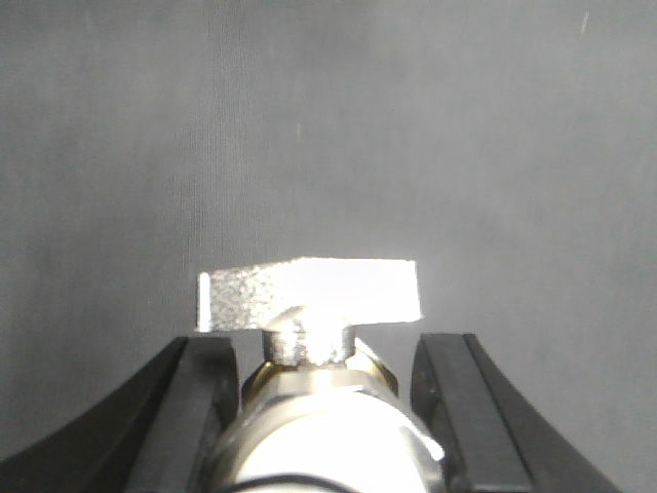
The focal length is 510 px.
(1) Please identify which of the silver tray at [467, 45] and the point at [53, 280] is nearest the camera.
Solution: This photo doesn't show any silver tray.
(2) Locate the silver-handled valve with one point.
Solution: [308, 293]
